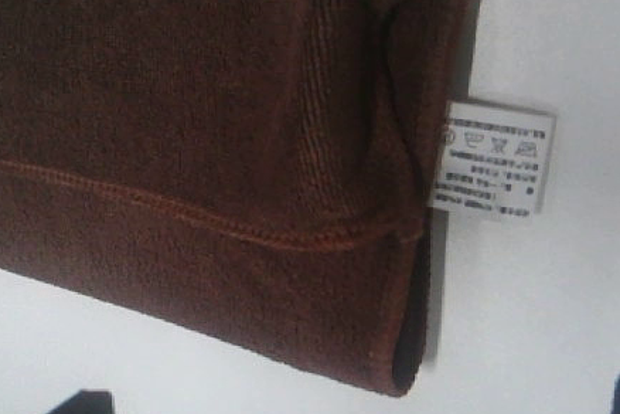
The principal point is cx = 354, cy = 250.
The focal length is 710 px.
Query: From the gripper camera's point of view, where exactly is the white tag? Please answer with x, y, z in metres using the axes x right, y up, z backward.
Result: (0.033, 0.020, -0.167)
